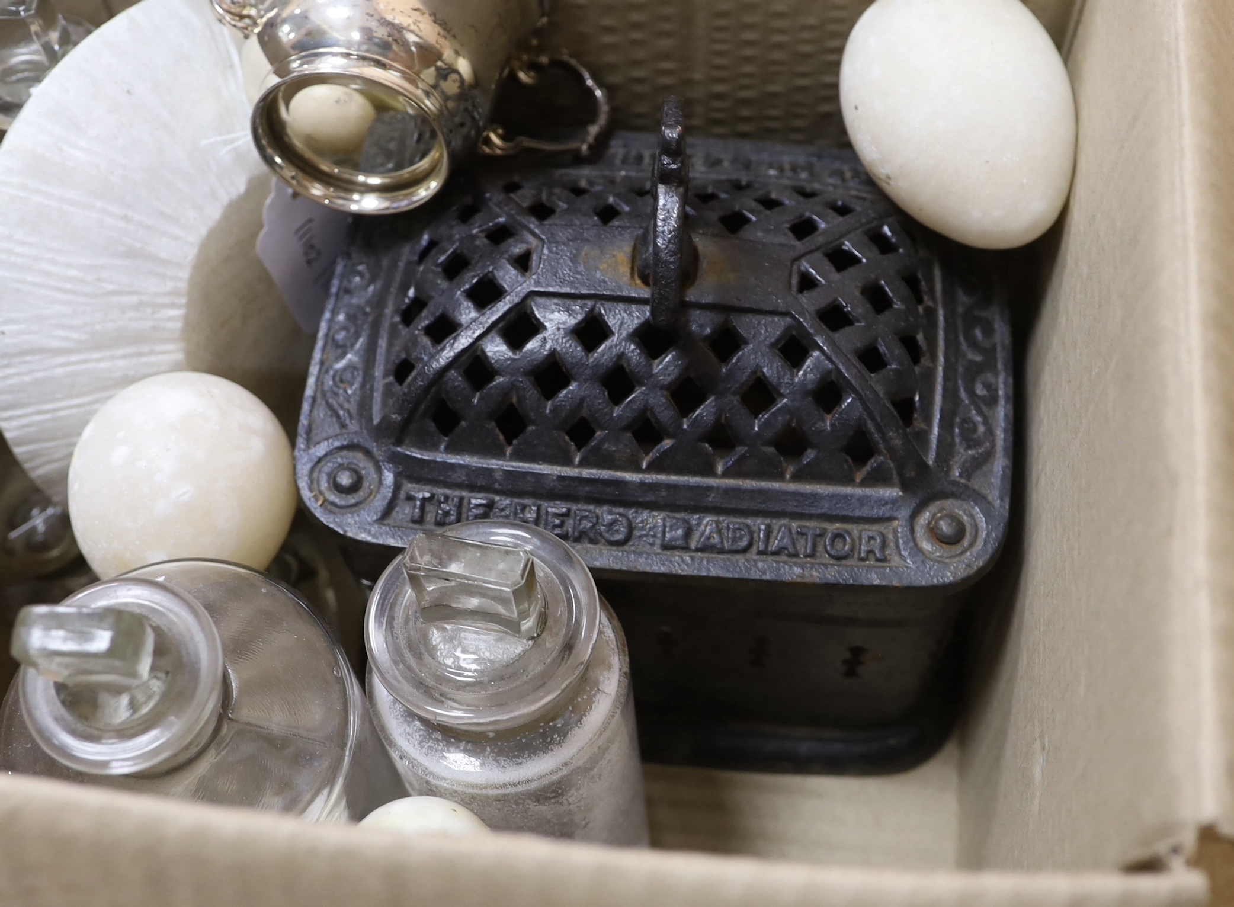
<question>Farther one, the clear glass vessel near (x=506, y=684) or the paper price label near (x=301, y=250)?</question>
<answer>The paper price label.</answer>
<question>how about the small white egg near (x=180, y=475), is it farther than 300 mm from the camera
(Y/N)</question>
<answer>Y.</answer>
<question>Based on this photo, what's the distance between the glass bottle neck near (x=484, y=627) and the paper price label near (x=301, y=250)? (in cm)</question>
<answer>17.9 cm.</answer>
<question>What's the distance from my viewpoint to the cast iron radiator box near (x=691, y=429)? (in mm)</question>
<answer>497 mm.</answer>
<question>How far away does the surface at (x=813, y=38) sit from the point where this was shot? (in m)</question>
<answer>0.567 m.</answer>
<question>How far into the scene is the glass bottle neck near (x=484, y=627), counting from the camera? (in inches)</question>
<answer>17.5 in.</answer>
